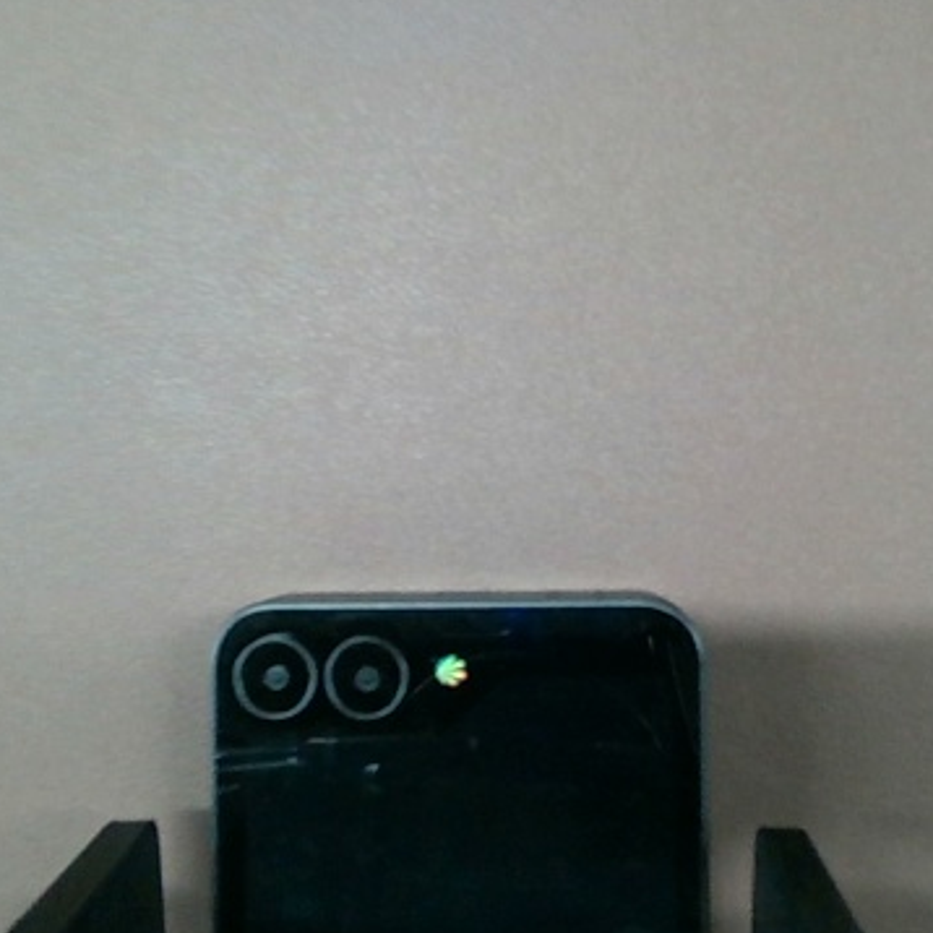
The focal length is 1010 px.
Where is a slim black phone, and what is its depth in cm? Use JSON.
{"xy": [459, 822], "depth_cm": 14.6}
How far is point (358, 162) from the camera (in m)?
0.163
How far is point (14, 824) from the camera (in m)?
0.162
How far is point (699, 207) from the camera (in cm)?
16.1
